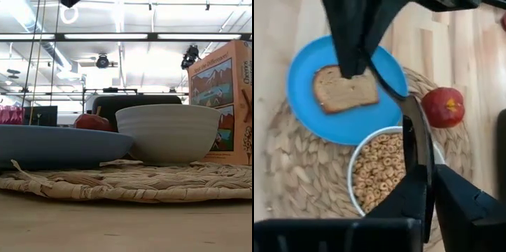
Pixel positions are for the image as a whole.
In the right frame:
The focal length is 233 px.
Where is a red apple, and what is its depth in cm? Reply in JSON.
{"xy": [442, 106], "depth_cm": 38.5}
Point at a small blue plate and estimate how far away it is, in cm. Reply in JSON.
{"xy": [309, 79], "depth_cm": 37.5}
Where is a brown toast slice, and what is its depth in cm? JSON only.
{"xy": [329, 93], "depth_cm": 38.3}
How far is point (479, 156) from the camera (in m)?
0.489
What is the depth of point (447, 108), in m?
0.385
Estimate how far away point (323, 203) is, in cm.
35.6
